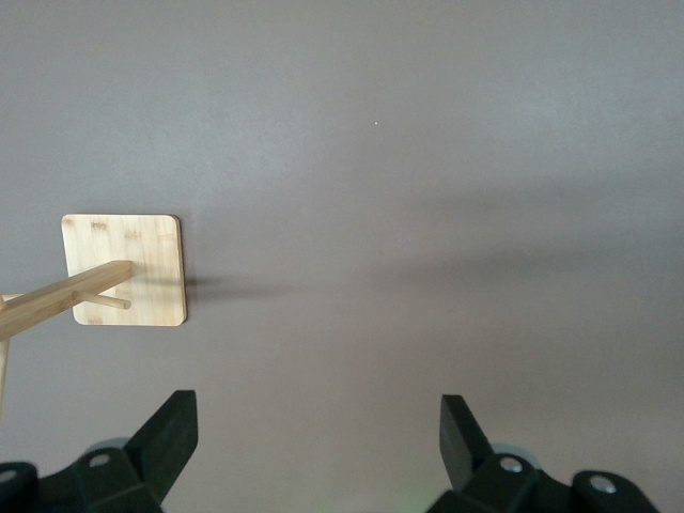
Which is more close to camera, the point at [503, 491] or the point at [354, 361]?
the point at [503, 491]

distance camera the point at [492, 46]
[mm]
521mm

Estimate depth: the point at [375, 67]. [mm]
528mm

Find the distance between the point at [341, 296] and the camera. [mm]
594mm

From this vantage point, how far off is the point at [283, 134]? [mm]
547mm

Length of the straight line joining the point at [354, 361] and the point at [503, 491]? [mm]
526mm

